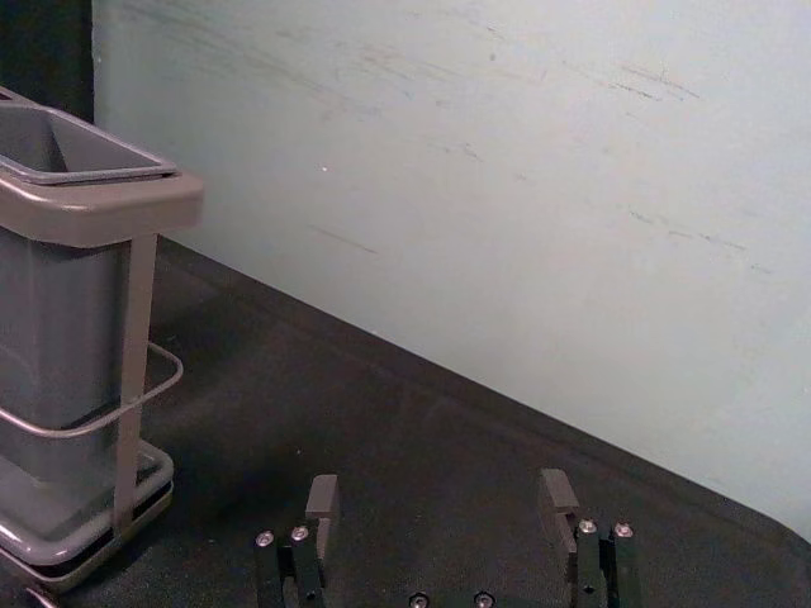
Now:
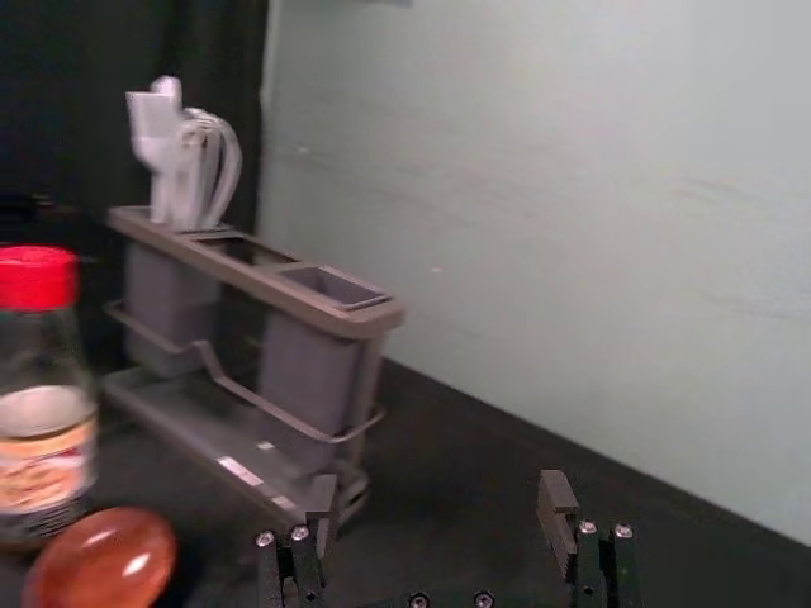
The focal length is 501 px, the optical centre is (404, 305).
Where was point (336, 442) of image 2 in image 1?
[77, 435]
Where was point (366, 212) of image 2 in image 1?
[238, 89]
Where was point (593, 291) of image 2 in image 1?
[508, 202]
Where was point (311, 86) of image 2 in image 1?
out of view
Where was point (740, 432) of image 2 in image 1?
[647, 361]
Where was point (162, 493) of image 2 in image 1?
out of view
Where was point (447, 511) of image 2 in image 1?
[305, 498]
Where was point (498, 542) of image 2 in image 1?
[374, 540]
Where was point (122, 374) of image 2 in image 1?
out of view
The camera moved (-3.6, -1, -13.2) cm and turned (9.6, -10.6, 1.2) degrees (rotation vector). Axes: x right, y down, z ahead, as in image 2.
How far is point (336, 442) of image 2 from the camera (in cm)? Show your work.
Same point in image 1: (77, 435)
Lens distortion: small
Corrected for the turn = (77, 435) rotated by (-9.6, 10.6, -1.2) degrees = (186, 518)
Parallax in x = 186 − 336 = -150 px
Pixels from centre = 186 − 404 = -218 px
Depth = (focal length × move right − pixels from centre × move ahead) / parallax = (501 × (-3.6) − (-218) × (-13.2)) / (-150) = (-1803.6 − 2877.6) / (-150) = -4681.2 / (-150) = 31.2 cm
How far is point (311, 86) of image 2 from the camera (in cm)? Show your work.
Same point in image 1: out of view, so can't triangulate
Depth by eye ≈ 92.3 cm
